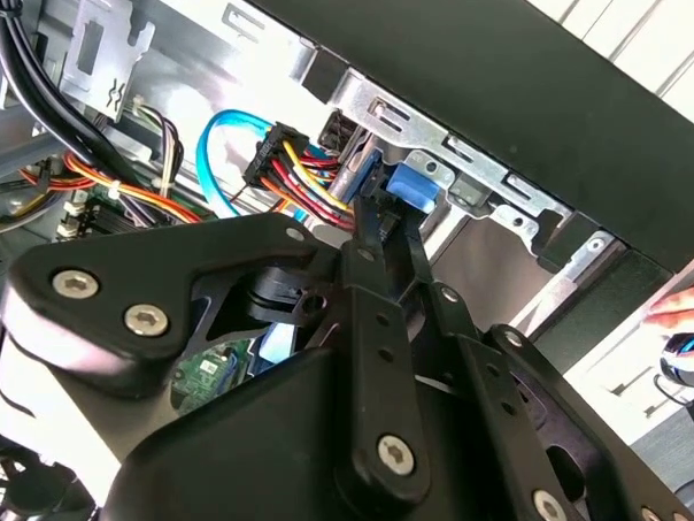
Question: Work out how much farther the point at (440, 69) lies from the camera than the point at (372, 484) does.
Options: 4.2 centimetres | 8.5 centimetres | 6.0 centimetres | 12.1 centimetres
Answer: 6.0 centimetres

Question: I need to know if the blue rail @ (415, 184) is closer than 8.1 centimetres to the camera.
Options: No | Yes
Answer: No

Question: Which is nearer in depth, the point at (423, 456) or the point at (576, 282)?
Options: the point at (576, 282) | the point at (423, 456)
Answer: the point at (423, 456)

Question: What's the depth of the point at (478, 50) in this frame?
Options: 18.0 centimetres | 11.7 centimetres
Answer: 11.7 centimetres

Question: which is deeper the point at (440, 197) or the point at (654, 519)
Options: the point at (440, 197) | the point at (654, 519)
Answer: the point at (440, 197)

